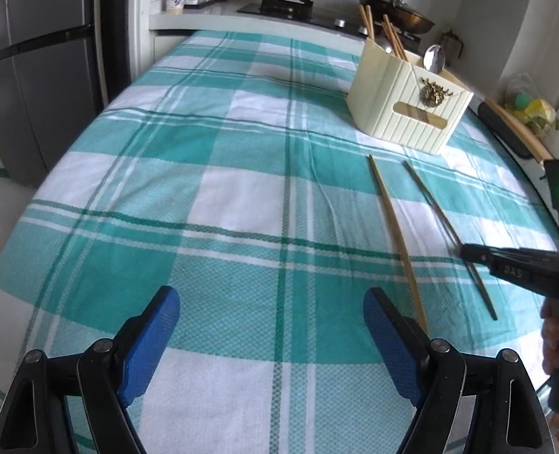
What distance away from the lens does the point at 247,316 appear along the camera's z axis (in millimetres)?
172

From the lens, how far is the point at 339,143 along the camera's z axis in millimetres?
328

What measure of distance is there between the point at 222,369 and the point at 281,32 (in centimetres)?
77.7

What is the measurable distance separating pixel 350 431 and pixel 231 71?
0.519m

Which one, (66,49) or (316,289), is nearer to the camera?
(316,289)

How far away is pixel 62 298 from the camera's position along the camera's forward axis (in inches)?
5.63

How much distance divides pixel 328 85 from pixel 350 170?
0.260m

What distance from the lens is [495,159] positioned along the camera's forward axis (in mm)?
457

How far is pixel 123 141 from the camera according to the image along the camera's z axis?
258 mm

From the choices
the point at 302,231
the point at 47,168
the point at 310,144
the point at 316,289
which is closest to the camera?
the point at 316,289

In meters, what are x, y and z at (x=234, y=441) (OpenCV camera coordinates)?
(-0.024, 0.125, 0.119)

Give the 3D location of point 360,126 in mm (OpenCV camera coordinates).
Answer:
(118, -143, 362)

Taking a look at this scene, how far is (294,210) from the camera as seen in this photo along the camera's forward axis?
0.240m

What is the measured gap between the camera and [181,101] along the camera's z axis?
0.325 metres

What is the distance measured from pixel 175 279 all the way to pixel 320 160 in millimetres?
201

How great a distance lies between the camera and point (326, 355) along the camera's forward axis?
164 millimetres

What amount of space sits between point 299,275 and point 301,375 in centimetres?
7.5

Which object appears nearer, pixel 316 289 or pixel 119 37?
pixel 316 289

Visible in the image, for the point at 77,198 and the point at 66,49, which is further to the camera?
the point at 66,49

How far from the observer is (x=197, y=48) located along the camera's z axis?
496 millimetres

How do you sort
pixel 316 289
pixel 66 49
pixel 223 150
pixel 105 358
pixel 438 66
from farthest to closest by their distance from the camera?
1. pixel 66 49
2. pixel 438 66
3. pixel 223 150
4. pixel 316 289
5. pixel 105 358

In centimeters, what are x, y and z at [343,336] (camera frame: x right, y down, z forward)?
(4.5, 7.6, 17.5)

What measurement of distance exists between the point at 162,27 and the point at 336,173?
0.717m
